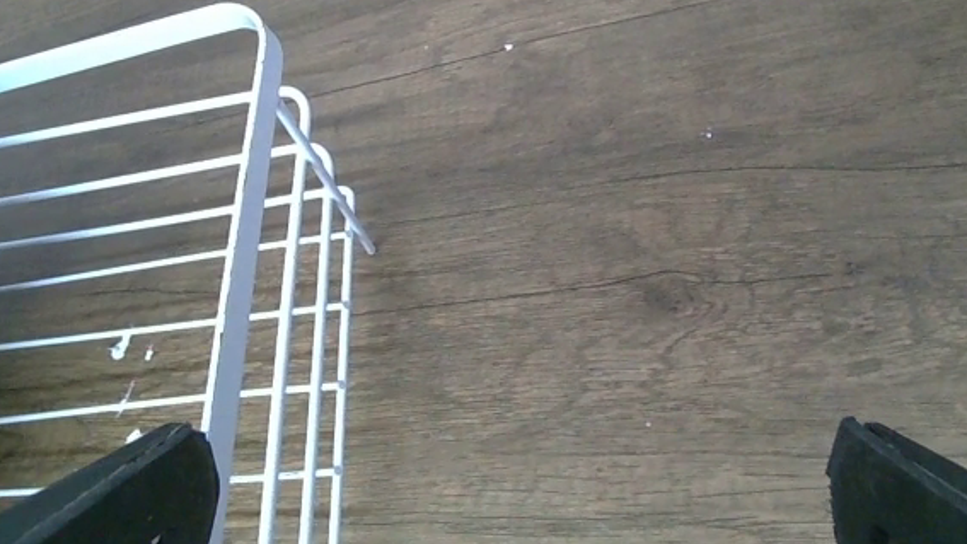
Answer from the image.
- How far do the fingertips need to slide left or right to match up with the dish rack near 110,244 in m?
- 0.205m left
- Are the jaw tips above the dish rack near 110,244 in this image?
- no
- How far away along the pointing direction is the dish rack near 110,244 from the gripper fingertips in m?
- approximately 0.220m
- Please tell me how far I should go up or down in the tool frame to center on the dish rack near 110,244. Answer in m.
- 0.078m down
